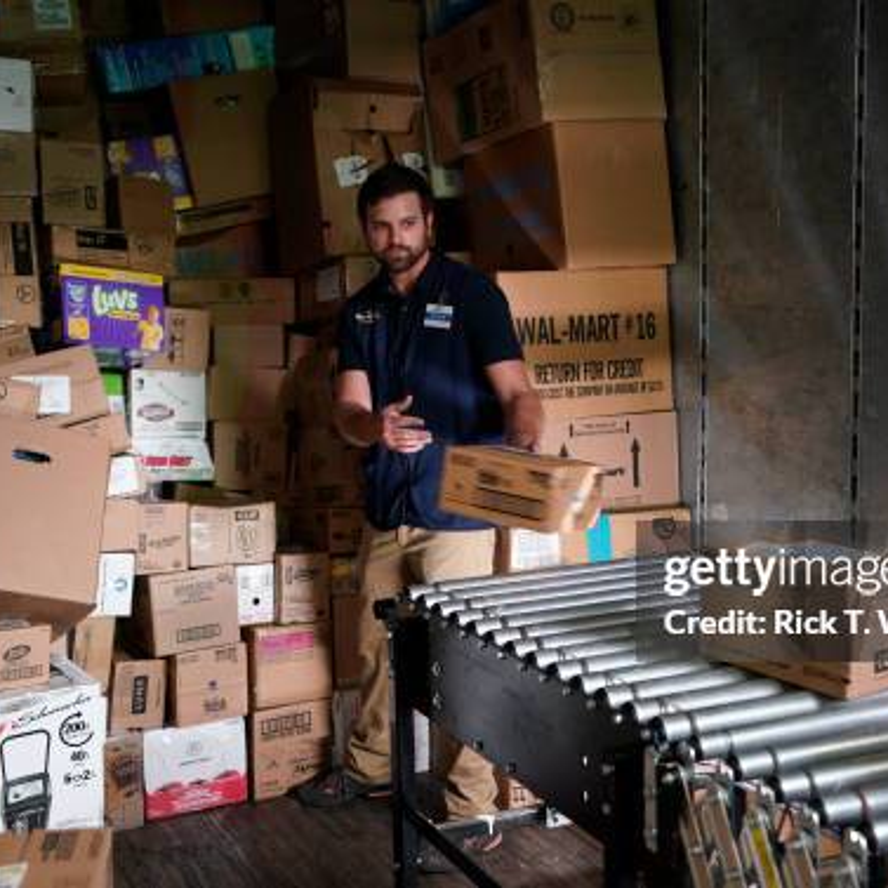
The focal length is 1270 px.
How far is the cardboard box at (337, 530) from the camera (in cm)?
348.6
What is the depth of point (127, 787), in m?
3.180
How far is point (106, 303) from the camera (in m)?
3.342
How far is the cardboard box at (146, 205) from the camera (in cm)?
352.5
